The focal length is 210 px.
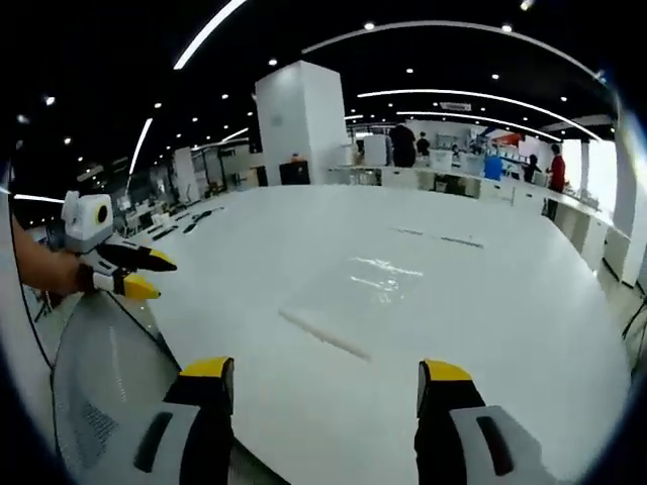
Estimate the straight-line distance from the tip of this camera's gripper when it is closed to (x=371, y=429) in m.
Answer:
0.12

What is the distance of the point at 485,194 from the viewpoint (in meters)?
1.77

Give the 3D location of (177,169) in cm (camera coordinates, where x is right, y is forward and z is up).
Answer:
(-432.4, 477.3, 267.5)

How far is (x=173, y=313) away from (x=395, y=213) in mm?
697

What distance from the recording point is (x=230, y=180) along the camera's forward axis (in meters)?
5.89

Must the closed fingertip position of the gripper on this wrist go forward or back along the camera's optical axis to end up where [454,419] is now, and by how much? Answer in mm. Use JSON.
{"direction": "back", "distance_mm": 79}

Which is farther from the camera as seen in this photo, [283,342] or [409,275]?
[409,275]

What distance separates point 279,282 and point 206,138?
725.6 cm

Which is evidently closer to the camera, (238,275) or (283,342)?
(283,342)

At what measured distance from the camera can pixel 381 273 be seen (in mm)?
390

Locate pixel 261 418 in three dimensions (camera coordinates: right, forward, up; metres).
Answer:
(-0.066, 0.172, -0.167)

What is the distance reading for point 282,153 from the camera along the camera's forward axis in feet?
9.85

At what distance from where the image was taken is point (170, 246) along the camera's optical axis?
2.291 ft

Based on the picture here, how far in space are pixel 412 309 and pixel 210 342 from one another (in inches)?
12.14

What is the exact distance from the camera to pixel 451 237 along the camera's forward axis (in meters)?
0.49

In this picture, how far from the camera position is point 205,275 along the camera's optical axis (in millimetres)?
456

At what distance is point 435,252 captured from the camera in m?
0.44

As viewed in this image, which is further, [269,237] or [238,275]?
[269,237]

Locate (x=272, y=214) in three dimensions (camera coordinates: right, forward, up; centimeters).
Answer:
(-21.1, 83.5, 18.4)

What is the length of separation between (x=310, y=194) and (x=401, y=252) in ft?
2.53

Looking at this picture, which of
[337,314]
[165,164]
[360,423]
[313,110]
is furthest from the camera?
[165,164]

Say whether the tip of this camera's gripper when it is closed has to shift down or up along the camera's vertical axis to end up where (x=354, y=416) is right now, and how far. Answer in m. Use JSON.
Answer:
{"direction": "down", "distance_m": 0.101}

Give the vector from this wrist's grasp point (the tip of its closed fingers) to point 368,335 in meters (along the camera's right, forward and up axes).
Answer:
(0.047, 0.138, -0.045)

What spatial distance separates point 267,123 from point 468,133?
581.9 centimetres

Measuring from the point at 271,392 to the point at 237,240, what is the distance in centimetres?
51.9

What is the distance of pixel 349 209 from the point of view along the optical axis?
2.544ft

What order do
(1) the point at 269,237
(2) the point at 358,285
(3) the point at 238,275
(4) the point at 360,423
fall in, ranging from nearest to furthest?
1. (4) the point at 360,423
2. (2) the point at 358,285
3. (3) the point at 238,275
4. (1) the point at 269,237
